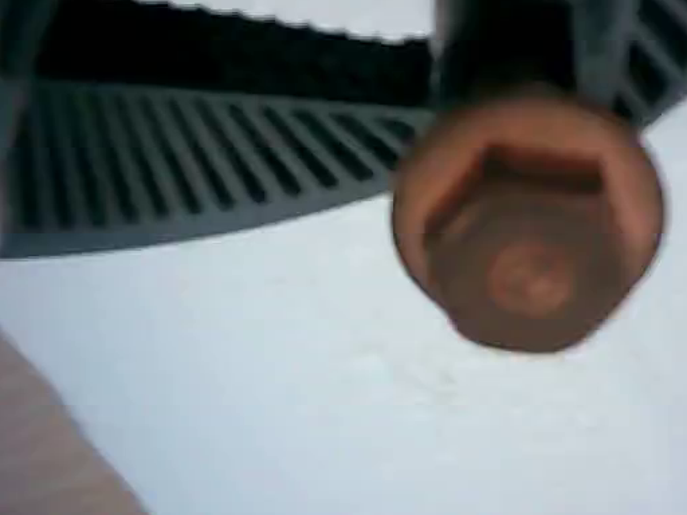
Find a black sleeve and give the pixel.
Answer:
(511, 23)

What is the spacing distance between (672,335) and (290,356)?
0.192 metres

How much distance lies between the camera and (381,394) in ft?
0.854

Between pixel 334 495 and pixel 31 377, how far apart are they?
11.9cm

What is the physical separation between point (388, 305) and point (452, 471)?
7.7cm

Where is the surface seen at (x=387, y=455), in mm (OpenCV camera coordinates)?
(18, 81, 249)

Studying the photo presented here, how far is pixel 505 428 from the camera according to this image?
27.2cm

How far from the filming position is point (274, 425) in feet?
0.786

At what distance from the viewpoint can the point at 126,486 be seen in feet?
0.697

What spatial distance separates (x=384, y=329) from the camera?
27.5 centimetres

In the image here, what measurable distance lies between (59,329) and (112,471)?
0.184 feet

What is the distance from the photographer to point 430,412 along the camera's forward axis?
26.4 centimetres

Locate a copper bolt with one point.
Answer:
(526, 242)

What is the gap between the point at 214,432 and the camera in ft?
0.757

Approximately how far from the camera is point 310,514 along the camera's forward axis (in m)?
0.228

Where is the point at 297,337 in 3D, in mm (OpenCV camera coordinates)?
(-20, 34, 259)
